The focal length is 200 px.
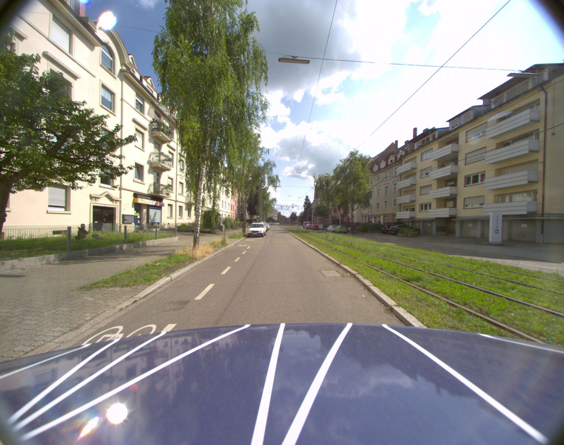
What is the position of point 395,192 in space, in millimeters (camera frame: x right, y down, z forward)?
(22572, -6407, 39739)

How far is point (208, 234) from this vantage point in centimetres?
2144

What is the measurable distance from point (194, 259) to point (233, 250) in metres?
4.01

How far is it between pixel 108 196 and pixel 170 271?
13675mm

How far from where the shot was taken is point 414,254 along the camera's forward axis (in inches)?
421

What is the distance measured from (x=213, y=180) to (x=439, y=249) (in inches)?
657

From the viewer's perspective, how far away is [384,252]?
11.1 metres

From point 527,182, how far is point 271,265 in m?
25.8

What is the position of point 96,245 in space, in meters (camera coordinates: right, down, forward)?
(-8.16, 0.89, 8.66)

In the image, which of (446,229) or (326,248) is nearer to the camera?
(326,248)

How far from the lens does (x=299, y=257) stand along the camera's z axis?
9254 millimetres

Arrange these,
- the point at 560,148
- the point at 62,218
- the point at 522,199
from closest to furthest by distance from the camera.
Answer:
the point at 62,218 < the point at 560,148 < the point at 522,199

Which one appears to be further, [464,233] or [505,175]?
[464,233]

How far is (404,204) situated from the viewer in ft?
121

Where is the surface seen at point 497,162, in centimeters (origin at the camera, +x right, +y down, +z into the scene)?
(2259, -659, 2086)

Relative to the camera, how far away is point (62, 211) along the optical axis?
40.1ft

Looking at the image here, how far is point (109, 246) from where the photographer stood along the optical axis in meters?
8.91

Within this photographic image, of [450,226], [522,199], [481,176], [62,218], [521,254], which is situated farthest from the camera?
[450,226]

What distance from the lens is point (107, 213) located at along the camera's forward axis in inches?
616

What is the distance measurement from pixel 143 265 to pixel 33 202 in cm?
932

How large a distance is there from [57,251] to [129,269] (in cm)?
350

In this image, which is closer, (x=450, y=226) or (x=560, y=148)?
(x=560, y=148)

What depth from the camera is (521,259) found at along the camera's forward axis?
11342 mm
